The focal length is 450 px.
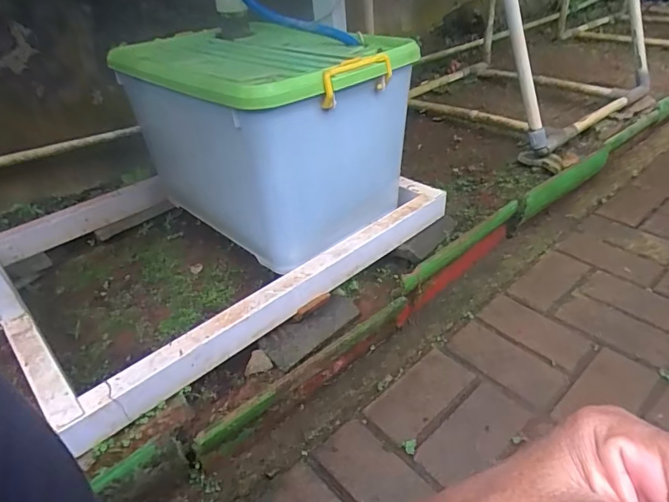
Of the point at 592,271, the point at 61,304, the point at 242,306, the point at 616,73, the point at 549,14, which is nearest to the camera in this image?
the point at 242,306

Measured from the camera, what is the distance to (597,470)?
0.145 meters

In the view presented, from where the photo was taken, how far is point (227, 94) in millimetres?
600

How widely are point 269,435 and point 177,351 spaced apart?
221mm

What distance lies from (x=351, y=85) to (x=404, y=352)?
0.482 m

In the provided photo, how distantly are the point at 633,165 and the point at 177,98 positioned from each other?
1.269 metres

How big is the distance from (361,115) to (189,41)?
0.441m

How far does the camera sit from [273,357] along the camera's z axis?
2.419 feet

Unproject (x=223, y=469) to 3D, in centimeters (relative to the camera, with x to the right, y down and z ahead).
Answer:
(-17.0, 33.3, 68.4)

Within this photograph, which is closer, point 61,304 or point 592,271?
point 61,304

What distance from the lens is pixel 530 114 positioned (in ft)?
3.649

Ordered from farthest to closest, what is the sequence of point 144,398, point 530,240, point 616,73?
point 616,73 > point 530,240 > point 144,398

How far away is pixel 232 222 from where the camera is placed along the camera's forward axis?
922 mm

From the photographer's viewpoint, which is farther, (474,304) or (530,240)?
(530,240)

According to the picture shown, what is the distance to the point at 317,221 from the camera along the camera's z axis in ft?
2.805

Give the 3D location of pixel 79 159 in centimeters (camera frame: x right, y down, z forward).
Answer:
(-62.3, -22.3, 109.7)

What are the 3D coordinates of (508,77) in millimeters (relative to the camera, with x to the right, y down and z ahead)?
(668, -665, 1723)

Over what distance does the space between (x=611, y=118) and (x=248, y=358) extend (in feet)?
4.088

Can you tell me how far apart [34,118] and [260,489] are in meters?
0.930

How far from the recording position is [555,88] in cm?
156.7

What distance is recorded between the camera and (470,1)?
1836 mm

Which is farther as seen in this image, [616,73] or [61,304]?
[616,73]

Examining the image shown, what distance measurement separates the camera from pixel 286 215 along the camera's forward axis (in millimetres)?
849
